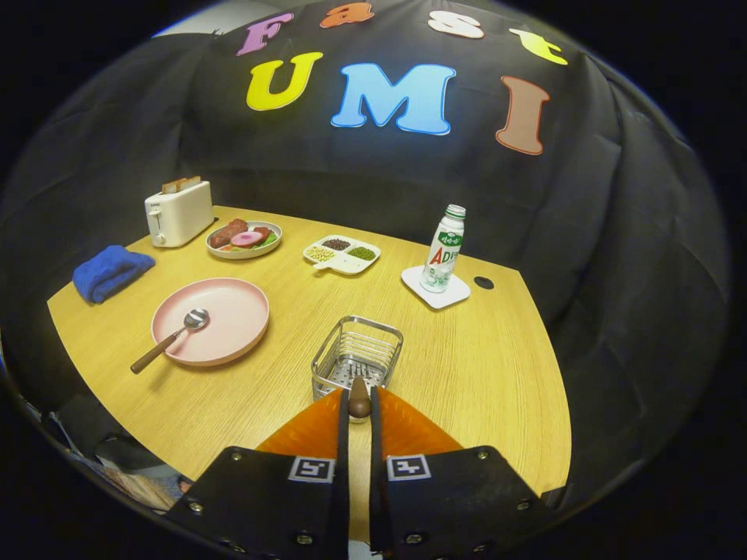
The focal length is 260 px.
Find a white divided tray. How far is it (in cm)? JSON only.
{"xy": [341, 253], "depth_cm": 59.0}
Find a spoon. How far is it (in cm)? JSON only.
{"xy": [171, 341], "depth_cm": 28.2}
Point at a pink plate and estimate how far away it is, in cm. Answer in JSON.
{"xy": [239, 311], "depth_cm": 39.7}
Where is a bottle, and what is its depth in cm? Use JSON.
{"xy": [444, 248], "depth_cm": 43.5}
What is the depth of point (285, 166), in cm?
71.6
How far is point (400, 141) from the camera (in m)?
0.571
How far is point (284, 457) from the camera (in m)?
0.066
